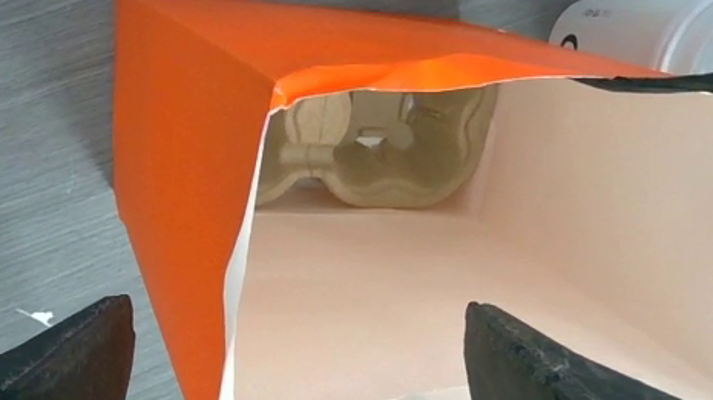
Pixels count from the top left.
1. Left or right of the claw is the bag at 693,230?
right
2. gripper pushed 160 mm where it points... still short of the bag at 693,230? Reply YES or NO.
NO
